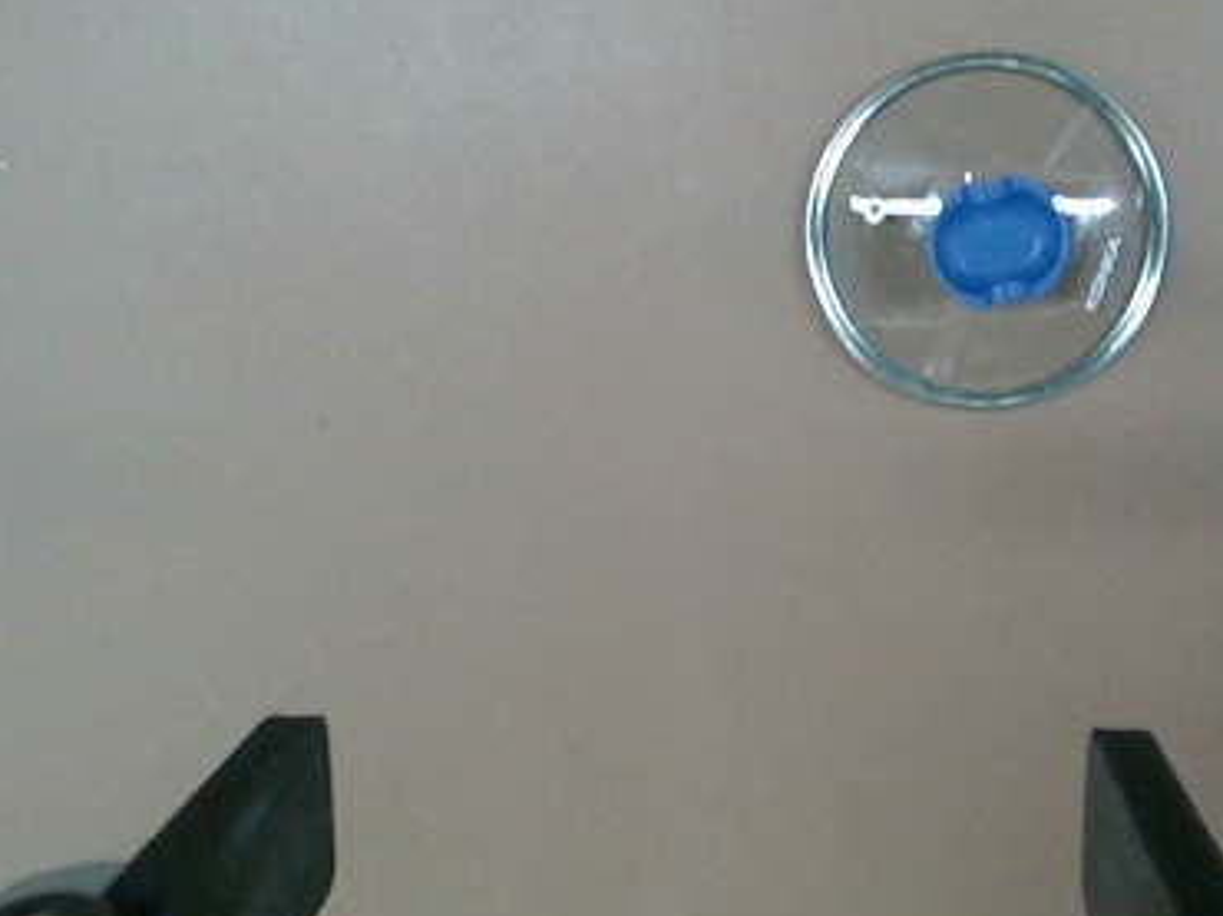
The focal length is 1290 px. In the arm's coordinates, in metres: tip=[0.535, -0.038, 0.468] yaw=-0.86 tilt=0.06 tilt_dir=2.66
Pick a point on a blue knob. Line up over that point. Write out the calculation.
Blue knob: pixel (996, 246)
Spot straight below the gripper: (820, 339)
Offset right in the picture ~ 0.081 m
Offset up in the picture ~ 0.048 m
Picture right, in the arm's axes = (cos(yaw), sin(yaw)) = (cos(-0.86), sin(-0.86)) = (0.652, -0.758)
Picture up, in the arm's axes = (-sin(yaw), cos(yaw)) = (0.758, 0.652)
Move = offset right * picture right + offset up * picture up = 0.081 * (0.652, -0.758) + 0.048 * (0.758, 0.652) = (0.089, -0.030) m
Target = tip + move = (0.535, -0.038) + (0.089, -0.030) = (0.624, -0.068) m
Distance to move = sqrt(0.089**2 + (-0.030)**2) = 0.094 m
Lined up before moving (within 0.02 m)? 0.094 >= 0.02, so no
